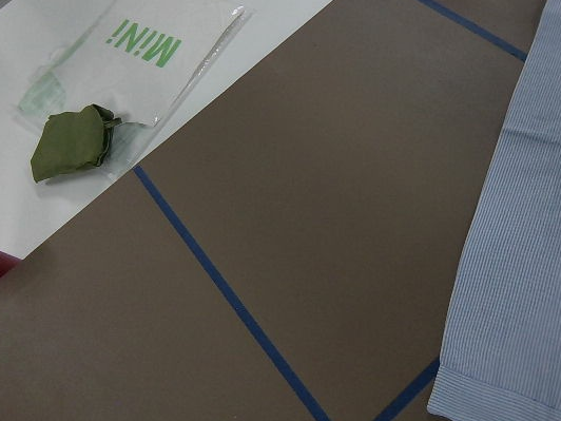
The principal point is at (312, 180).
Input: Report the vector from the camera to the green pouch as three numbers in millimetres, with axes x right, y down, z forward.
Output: (-355, -59, 733)
